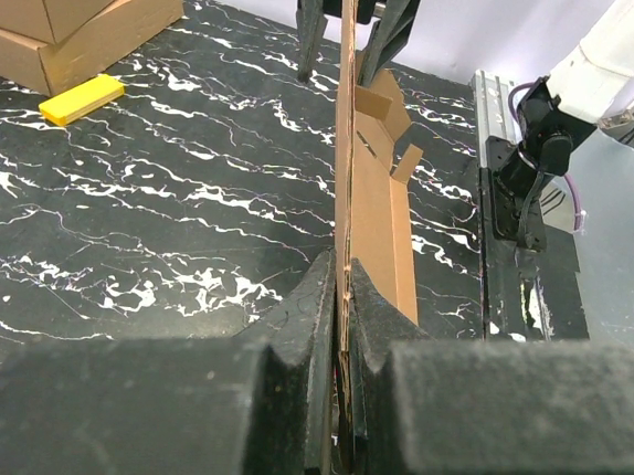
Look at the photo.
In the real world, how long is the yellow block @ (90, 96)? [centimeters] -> Around 8.8 centimeters.
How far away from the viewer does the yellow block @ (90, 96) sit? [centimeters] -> Around 48.3 centimeters.
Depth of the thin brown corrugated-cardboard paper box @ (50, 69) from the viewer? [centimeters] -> Around 46.2 centimeters.
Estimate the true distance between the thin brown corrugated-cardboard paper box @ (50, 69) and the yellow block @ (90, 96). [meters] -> Around 0.045 meters.
